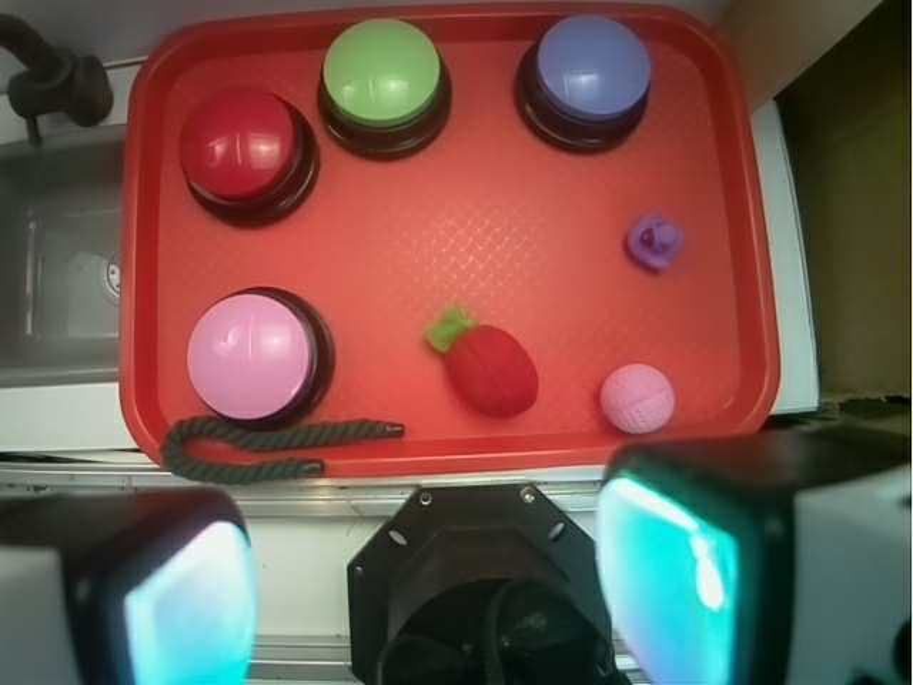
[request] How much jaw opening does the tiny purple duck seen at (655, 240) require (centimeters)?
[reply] 3.2 centimeters
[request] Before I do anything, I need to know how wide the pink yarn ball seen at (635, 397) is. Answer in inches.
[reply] 1.6 inches
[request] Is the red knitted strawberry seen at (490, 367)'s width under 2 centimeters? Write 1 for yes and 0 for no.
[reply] 0
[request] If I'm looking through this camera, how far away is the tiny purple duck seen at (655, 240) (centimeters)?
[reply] 28.1 centimeters
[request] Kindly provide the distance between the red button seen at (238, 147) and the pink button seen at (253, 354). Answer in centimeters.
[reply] 12.2 centimeters
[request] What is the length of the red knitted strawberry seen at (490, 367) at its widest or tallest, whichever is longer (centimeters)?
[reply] 7.1 centimeters
